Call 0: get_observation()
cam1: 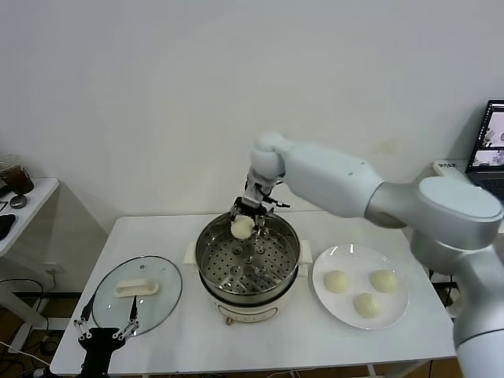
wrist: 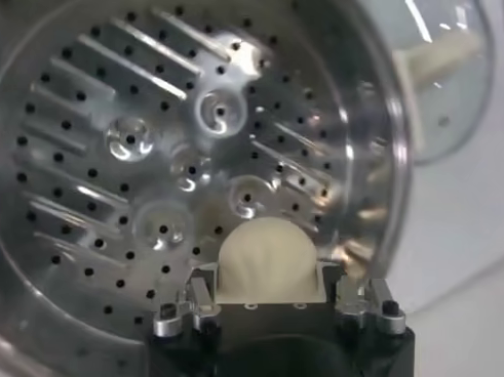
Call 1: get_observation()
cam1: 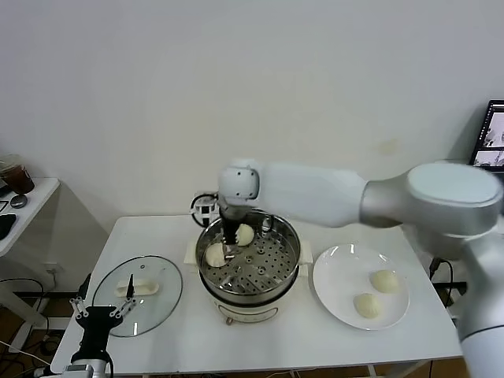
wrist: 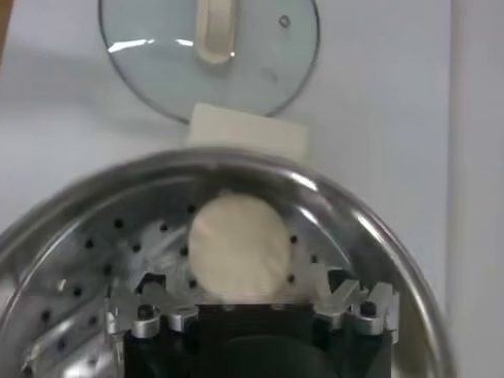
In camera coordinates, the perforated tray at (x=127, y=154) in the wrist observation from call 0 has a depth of 253 millimetres.
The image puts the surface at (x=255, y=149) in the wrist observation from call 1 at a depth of 281 millimetres.
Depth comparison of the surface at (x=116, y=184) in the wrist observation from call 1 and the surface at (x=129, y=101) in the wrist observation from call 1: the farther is the surface at (x=129, y=101) in the wrist observation from call 1.
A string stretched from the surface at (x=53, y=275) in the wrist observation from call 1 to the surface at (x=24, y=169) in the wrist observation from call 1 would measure 208 millimetres.
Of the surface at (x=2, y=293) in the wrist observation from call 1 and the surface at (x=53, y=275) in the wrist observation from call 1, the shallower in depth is the surface at (x=2, y=293) in the wrist observation from call 1.
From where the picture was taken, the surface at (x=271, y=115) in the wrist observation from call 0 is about 285 millimetres away.
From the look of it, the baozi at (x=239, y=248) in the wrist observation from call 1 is 220 millimetres from the camera.
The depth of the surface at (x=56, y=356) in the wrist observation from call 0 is 201 millimetres.
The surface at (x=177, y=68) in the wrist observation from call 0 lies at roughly 259 millimetres from the camera.
